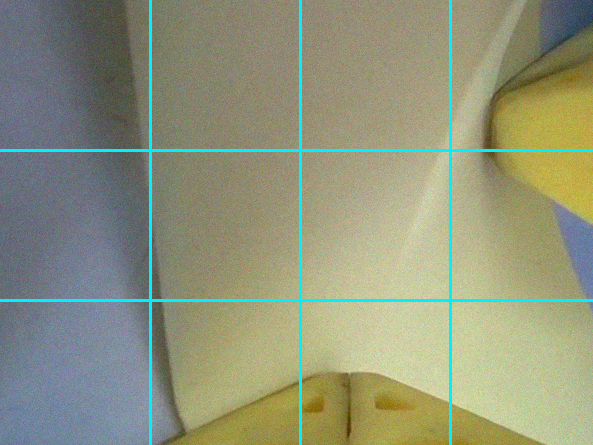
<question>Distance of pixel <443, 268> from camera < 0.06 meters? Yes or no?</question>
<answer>no</answer>
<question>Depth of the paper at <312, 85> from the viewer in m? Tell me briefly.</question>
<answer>About 0.077 meters from the camera.</answer>
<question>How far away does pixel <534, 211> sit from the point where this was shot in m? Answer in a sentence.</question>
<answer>The depth is 0.138 meters.</answer>
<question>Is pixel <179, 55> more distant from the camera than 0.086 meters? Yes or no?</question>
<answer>no</answer>
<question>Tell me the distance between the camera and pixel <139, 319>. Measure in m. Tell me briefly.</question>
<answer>Looks like 0.068 meters.</answer>
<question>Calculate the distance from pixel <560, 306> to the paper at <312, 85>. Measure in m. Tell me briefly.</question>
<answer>About 0.127 meters apart.</answer>
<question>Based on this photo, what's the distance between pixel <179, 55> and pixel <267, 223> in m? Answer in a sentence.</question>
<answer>It comes to 0.025 meters.</answer>
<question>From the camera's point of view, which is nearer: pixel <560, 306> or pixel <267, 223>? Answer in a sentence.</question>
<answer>That's pixel <267, 223>.</answer>
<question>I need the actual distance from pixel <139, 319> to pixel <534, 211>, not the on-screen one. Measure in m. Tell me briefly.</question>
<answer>Close to 0.104 meters.</answer>
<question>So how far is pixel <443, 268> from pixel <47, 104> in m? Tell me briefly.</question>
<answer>0.080 meters or so.</answer>
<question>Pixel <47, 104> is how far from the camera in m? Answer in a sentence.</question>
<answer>It's 0.055 meters away.</answer>
